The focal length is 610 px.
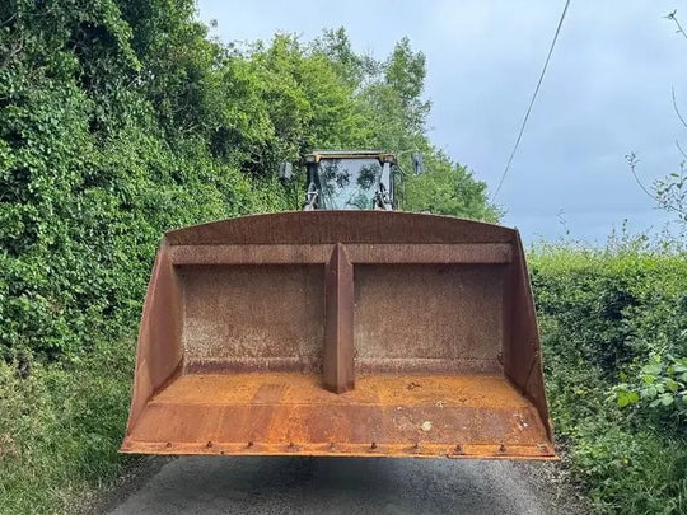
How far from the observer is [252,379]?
12.7ft

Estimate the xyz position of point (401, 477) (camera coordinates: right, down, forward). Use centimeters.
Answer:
(38, 146, 408)

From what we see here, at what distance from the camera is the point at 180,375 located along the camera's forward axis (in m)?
3.91

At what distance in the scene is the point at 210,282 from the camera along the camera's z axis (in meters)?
4.07

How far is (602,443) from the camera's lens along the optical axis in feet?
13.0

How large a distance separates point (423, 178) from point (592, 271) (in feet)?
78.5

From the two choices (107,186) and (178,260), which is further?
(107,186)

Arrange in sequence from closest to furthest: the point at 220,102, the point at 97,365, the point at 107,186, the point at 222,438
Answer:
the point at 222,438 < the point at 97,365 < the point at 107,186 < the point at 220,102

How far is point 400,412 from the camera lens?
337 centimetres

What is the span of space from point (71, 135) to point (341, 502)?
437cm

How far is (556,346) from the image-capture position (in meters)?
6.30

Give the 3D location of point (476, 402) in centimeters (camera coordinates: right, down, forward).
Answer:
(74, 81, 344)

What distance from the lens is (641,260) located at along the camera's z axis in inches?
208

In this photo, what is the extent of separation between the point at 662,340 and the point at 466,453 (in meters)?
1.75

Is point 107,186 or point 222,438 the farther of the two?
point 107,186

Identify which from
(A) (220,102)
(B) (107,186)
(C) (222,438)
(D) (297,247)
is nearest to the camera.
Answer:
(C) (222,438)

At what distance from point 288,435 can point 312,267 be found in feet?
3.73

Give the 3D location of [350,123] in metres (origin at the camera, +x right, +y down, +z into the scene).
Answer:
(0.23, -4.48, 20.60)

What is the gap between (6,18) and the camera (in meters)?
5.40

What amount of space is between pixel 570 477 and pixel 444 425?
1349mm

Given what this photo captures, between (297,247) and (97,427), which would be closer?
(297,247)

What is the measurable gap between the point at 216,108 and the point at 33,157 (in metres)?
4.84

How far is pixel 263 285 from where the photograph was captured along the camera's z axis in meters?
4.06
